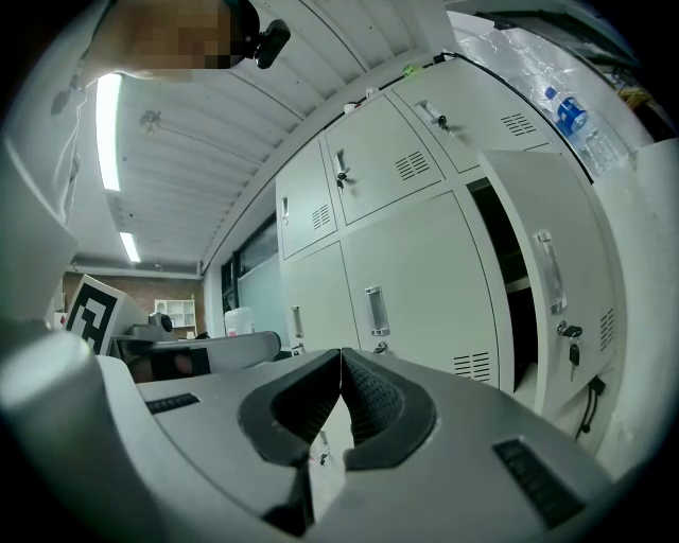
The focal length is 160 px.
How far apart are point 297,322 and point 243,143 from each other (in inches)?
73.09

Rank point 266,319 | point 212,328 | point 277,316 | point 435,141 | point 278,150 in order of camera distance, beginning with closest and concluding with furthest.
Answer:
1. point 435,141
2. point 278,150
3. point 277,316
4. point 266,319
5. point 212,328

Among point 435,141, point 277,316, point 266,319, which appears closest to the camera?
point 435,141

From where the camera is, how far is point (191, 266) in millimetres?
3378

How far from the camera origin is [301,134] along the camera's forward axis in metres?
1.239

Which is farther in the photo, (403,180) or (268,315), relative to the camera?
(268,315)

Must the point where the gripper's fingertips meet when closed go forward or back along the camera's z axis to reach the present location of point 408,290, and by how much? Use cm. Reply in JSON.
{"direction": "forward", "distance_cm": 19.9}

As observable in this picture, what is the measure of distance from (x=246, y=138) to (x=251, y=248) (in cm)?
171.2

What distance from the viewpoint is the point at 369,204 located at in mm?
376

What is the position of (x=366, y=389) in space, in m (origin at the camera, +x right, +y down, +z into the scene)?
(0.015, 0.067, 0.078)

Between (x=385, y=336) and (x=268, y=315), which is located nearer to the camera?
(x=385, y=336)

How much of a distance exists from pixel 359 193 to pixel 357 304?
0.942ft

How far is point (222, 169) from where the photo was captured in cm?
143.6

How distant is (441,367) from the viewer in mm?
250

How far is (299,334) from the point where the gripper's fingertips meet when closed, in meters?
0.437

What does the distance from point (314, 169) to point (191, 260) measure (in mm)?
4668

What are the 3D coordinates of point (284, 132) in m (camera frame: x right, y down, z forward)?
(-0.541, -1.390, 1.256)

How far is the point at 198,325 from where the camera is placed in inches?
124.50

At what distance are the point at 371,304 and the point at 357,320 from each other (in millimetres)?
57

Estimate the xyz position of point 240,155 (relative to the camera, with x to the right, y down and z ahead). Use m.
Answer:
(-1.075, -1.264, 1.355)

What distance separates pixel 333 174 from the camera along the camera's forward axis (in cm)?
45.9

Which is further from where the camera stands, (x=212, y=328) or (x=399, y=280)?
(x=212, y=328)

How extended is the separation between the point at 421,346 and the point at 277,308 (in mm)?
1848

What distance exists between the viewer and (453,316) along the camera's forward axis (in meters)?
0.250

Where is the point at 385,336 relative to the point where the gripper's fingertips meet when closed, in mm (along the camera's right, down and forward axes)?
(107, 88, 219)

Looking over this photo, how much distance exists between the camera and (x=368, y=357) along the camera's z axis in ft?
0.310

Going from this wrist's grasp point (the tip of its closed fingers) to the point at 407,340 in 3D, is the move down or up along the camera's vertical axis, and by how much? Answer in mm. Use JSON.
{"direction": "down", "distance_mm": 88}
